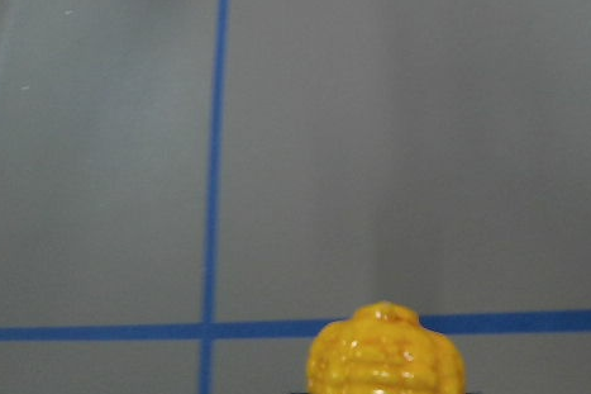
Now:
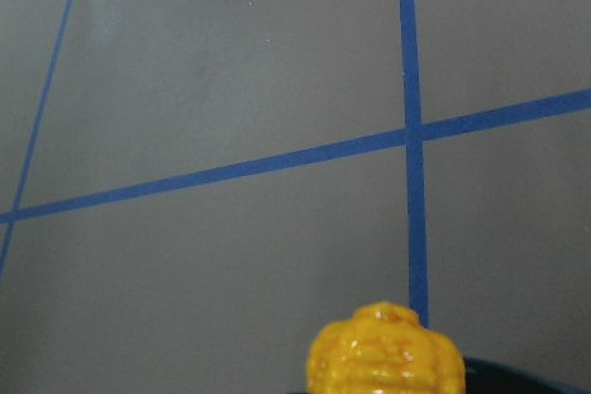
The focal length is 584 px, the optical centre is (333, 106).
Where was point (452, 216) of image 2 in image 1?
out of view
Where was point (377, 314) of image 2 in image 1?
moved
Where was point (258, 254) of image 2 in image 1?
out of view
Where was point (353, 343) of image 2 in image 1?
moved
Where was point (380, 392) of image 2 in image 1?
moved
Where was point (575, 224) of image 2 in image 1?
out of view
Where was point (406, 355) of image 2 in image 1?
moved
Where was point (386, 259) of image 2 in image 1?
out of view
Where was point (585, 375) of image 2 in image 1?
out of view
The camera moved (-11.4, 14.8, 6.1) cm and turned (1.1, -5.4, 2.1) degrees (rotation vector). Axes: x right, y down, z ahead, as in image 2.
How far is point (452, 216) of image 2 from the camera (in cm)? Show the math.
In image 1: out of view, so can't triangulate
Depth ≈ 29.1 cm
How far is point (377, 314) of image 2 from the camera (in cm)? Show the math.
In image 1: it moved, so can't triangulate
Depth ≈ 16.1 cm
